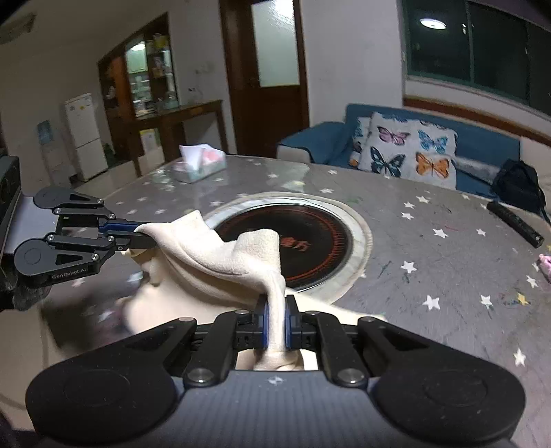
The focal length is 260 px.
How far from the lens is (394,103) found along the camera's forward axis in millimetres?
1585

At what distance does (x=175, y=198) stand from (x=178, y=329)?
1.753 ft

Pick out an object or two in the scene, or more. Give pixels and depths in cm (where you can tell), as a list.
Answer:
- round black induction hob [310,237]: 39.7 cm
- garment [220,255]
- black remote [515,222]
- tissue box [200,165]: 61.9 cm

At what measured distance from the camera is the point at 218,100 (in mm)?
2300

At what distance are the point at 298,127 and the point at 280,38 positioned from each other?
953mm

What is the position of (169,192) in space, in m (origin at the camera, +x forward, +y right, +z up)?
(0.594, -0.265, 0.113)

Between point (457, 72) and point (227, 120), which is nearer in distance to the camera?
point (457, 72)

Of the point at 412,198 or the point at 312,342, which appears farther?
the point at 412,198

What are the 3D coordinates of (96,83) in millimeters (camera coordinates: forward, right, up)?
(2957, -3084, 2658)

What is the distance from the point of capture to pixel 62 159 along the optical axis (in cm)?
288.2

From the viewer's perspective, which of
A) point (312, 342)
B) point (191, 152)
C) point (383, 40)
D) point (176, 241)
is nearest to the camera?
point (312, 342)

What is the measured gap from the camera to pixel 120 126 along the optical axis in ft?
11.225

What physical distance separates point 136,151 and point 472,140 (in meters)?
4.240

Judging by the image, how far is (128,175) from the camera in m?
3.196

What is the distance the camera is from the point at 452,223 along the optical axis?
1.266 ft

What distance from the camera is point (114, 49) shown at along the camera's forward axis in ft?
8.450

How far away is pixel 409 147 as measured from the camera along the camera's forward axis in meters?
1.279

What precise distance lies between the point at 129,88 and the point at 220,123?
7.531ft
